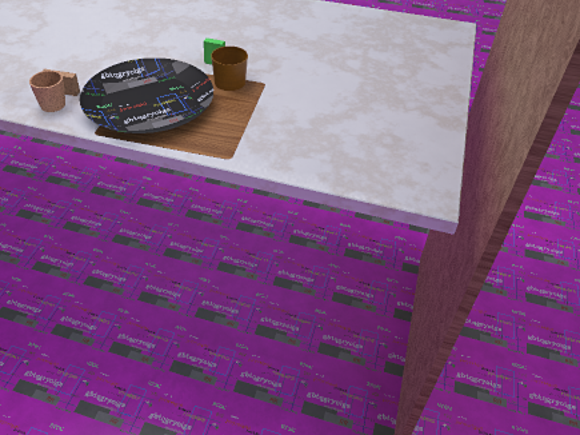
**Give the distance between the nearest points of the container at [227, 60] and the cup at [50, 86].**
28 cm

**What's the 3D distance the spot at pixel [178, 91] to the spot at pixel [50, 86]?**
24 cm

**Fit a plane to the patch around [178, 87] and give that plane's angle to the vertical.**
89°

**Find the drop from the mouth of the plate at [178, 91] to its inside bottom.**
2 cm

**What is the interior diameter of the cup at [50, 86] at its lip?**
5 cm

